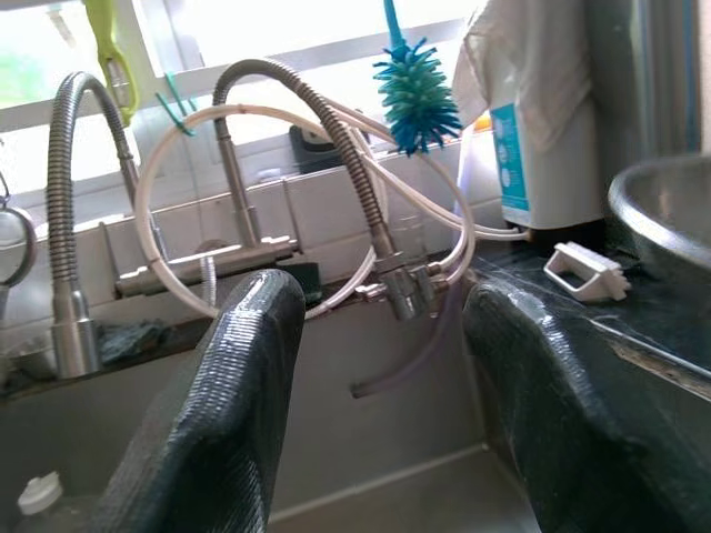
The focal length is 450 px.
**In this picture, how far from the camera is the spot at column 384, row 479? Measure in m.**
Close to 0.512 meters.

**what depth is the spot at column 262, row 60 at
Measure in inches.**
Roughly 14.6 inches.

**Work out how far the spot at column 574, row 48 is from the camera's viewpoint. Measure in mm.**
Its depth is about 359 millimeters.

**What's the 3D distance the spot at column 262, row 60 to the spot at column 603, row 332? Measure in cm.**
Looks like 32.9 centimeters.

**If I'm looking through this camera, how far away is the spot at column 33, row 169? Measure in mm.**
It's 503 millimeters away.

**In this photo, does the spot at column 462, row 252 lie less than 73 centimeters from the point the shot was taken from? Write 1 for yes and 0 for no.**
1

